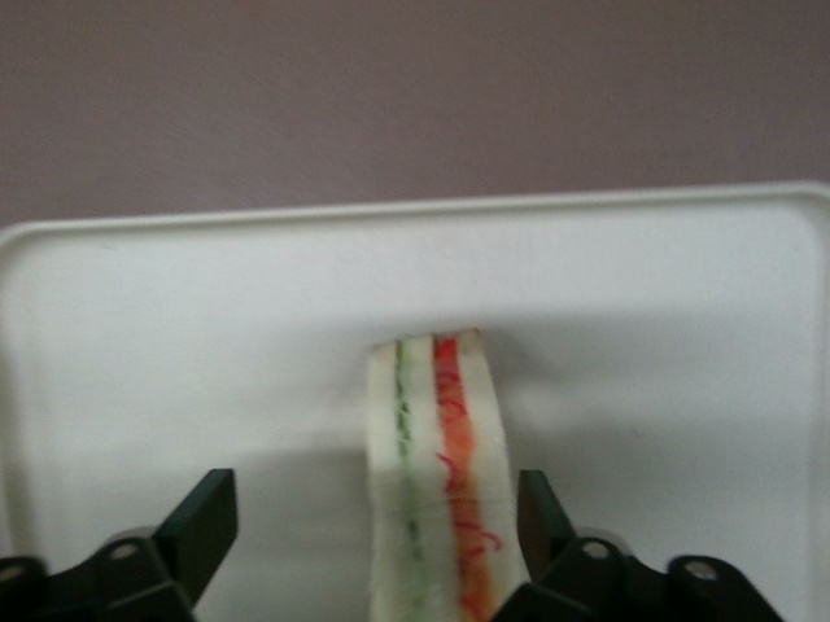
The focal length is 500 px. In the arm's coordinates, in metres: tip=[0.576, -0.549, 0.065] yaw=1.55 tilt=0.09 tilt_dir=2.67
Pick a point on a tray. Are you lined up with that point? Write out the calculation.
Tray: pixel (177, 346)
Spot straight below the gripper: (381, 478)
Error right in the picture ≈ -0.089 m
Error up in the picture ≈ 0.037 m
Picture right, in the arm's axes = (cos(yaw), sin(yaw)) = (cos(1.55), sin(1.55)) = (0.021, 1.000)
Picture up, in the arm's axes = (-sin(yaw), cos(yaw)) = (-1.000, 0.021)
Move = error right * picture right + error up * picture up = -0.089 * (0.021, 1.000) + 0.037 * (-1.000, 0.021) = (-0.039, -0.088) m
Target = tip + move = (0.576, -0.549) + (-0.039, -0.088) = (0.537, -0.637) m
Distance to move = sqrt((-0.039)^2 + (-0.088)^2) = 0.096 m
Lined up (within 0.02 m)? 0.096 >= 0.02, so no
